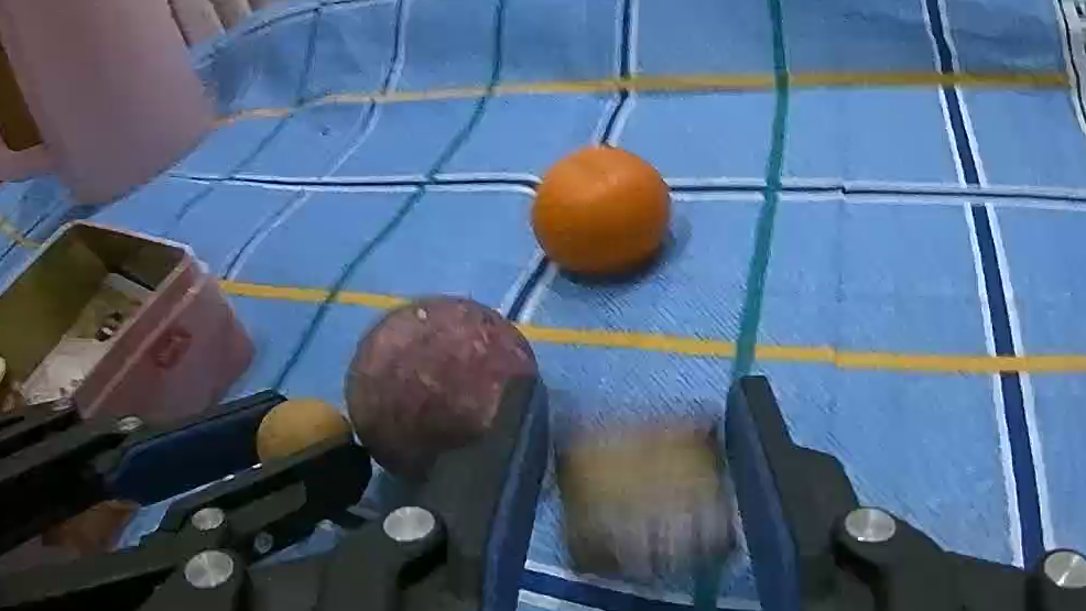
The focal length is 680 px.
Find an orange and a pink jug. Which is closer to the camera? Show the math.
Orange: at (601, 205), depth ≈ 21.7 cm
Pink jug: at (75, 1), depth ≈ 32.1 cm
Comparison: 21.7 < 32.1
Closer: orange
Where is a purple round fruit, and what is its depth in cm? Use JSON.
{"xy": [431, 369], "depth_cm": 14.6}
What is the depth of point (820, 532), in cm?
7.7
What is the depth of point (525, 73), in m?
0.357
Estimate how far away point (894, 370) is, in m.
0.172
